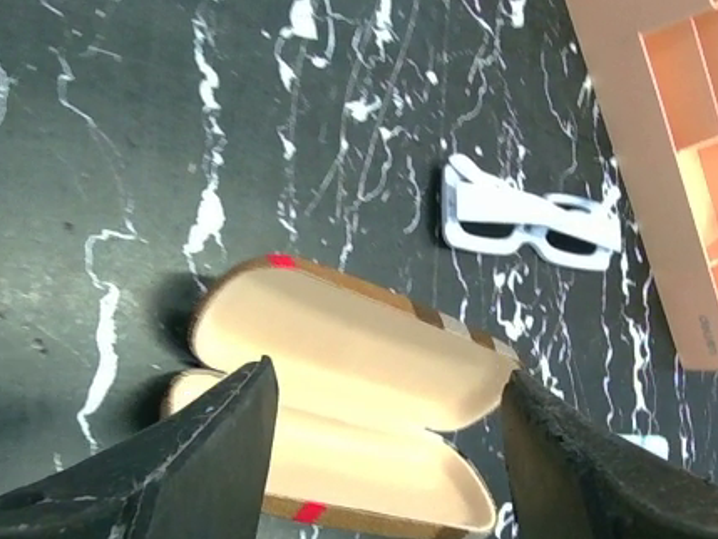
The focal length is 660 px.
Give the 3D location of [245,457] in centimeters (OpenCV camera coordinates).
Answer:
(-2.0, 3.4, 11.8)

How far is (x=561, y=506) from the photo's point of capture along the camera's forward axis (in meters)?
0.09

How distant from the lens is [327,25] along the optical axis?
0.32 m

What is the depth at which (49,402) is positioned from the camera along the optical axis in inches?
9.24

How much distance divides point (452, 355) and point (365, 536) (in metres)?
0.10

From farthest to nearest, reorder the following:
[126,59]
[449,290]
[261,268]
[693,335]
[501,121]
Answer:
[693,335] > [501,121] > [449,290] > [126,59] > [261,268]

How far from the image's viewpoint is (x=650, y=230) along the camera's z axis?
45.3 cm

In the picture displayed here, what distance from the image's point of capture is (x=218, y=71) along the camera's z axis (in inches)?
11.18

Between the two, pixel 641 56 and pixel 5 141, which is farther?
pixel 641 56

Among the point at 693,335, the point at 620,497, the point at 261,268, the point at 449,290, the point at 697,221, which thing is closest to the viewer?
the point at 620,497

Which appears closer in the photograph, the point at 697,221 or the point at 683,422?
the point at 697,221

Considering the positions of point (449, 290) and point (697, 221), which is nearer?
point (449, 290)

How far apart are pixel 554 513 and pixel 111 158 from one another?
0.22 metres

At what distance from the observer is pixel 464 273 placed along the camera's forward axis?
1.170 ft

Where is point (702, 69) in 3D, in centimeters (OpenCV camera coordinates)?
(22.0, -12.8, 41.1)

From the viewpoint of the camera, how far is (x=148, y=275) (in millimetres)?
259

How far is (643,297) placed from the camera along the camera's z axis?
0.46 m

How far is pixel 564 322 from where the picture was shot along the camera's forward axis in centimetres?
40.3

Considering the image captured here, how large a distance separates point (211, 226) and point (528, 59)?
0.781ft

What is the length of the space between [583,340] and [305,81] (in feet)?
0.78

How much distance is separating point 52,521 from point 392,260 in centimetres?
27.7

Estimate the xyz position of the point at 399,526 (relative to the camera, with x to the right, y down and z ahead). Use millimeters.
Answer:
(16, 101, 255)

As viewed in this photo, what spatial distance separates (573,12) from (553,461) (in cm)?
40.7
